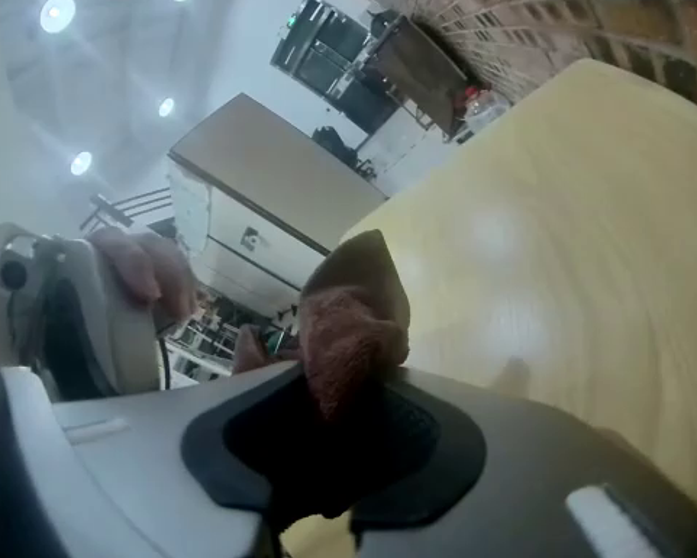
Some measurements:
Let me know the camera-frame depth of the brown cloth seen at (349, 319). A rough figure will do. around 10 cm
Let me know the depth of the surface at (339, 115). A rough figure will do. around 428 cm
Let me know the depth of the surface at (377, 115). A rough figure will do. around 409 cm
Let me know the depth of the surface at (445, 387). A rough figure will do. around 7 cm
